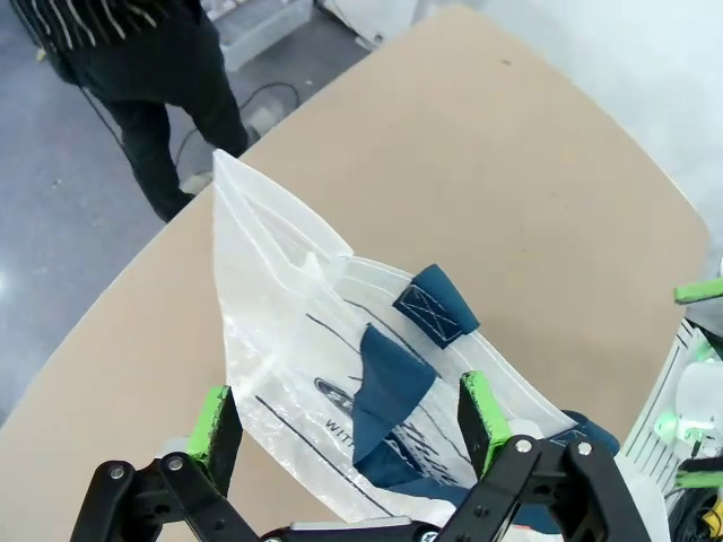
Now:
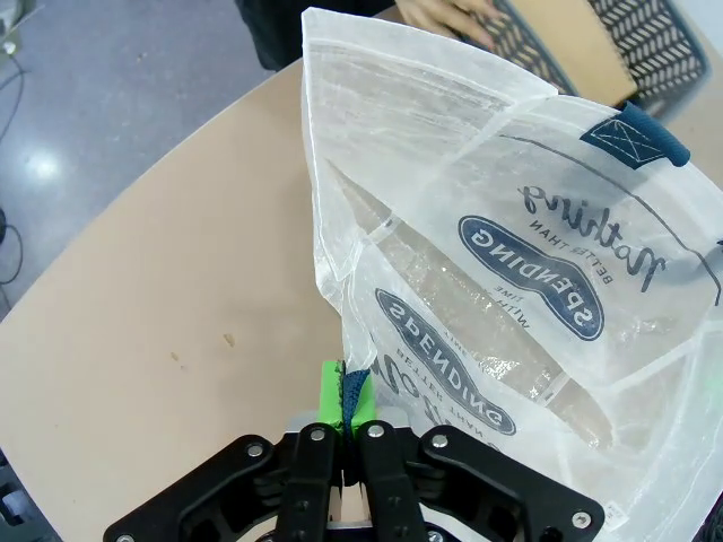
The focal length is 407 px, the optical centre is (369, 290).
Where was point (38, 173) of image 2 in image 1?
out of view
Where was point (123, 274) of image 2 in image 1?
[50, 456]
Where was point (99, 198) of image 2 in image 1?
[38, 330]
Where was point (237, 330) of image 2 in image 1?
hidden
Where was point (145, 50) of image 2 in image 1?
[59, 175]
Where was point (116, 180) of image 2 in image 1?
[50, 310]
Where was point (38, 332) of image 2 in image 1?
out of view
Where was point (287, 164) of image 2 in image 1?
[155, 350]
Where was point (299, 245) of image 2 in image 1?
[179, 422]
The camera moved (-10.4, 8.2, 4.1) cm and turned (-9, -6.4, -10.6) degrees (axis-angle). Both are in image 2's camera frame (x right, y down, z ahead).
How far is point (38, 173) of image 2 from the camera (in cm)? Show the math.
In image 1: out of view, so can't triangulate
Depth ≈ 129.7 cm
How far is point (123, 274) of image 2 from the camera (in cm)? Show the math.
In image 1: (50, 456)
Lens distortion: too large to triangulate
Depth ≈ 35.9 cm
